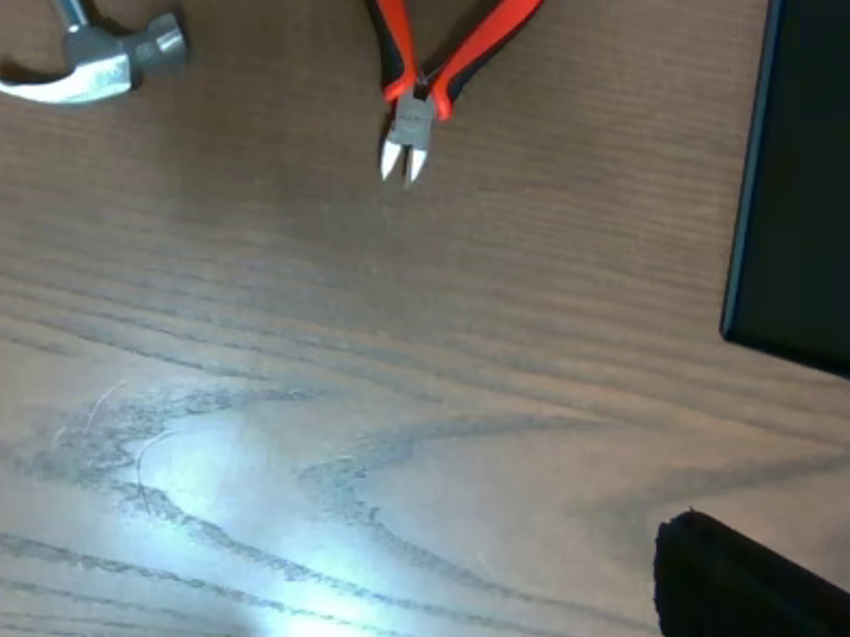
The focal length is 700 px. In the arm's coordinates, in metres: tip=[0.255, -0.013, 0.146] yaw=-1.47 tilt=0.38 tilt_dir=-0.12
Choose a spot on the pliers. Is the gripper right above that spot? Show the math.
Pliers: at (420, 91)
Spot straight below the gripper: (283, 353)
Gap right in the picture ≈ 0.046 m
Gap up in the picture ≈ 0.091 m
Picture right, in the arm's axes = (cos(yaw), sin(yaw)) = (cos(-1.47), sin(-1.47)) = (0.101, -0.995)
Picture up, in the arm's axes = (-sin(yaw), cos(yaw)) = (0.995, 0.101)
Move = gap right · picture right + gap up · picture up = 0.046 · (0.101, -0.995) + 0.091 · (0.995, 0.101) = (0.095, -0.037) m
Goal = tip + move = (0.255, -0.013) + (0.095, -0.037) = (0.350, -0.050) m
Distance to move = √(0.095² + (-0.037)²) = 0.102 m
Lined up (within 0.02 m)? 0.102 ≥ 0.02, so no
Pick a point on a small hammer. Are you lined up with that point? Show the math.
Small hammer: at (110, 59)
Spot straight below the gripper: (283, 353)
Gap right in the picture ≈ -0.056 m
Gap up in the picture ≈ 0.098 m
Picture right, in the arm's axes = (cos(yaw), sin(yaw)) = (cos(-1.47), sin(-1.47)) = (0.101, -0.995)
Picture up, in the arm's axes = (-sin(yaw), cos(yaw)) = (0.995, 0.101)
Move = gap right · picture right + gap up · picture up = -0.056 · (0.101, -0.995) + 0.098 · (0.995, 0.101) = (0.092, 0.066) m
Goal = tip + move = (0.255, -0.013) + (0.092, 0.066) = (0.347, 0.053) m
Distance to move = √(0.092² + 0.066²) = 0.113 m
Lined up (within 0.02 m)? 0.113 ≥ 0.02, so no
